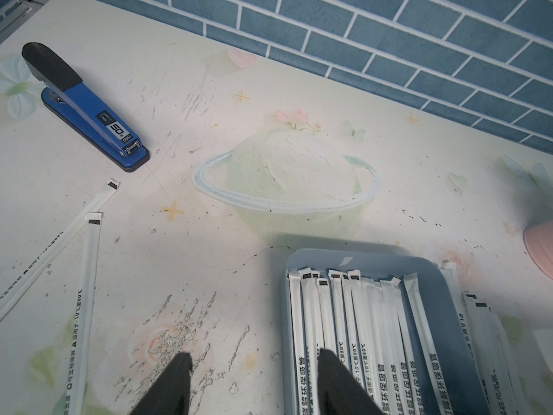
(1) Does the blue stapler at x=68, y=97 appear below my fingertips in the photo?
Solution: No.
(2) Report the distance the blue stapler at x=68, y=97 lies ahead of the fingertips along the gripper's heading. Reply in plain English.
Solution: Roughly 214 millimetres ahead of the tips.
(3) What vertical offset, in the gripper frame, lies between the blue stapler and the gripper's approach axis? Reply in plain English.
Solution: Offset is 87 millimetres up.
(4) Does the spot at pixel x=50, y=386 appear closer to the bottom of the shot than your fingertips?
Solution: Yes.
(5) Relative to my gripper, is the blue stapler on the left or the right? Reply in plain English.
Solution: It's left for the blue stapler.
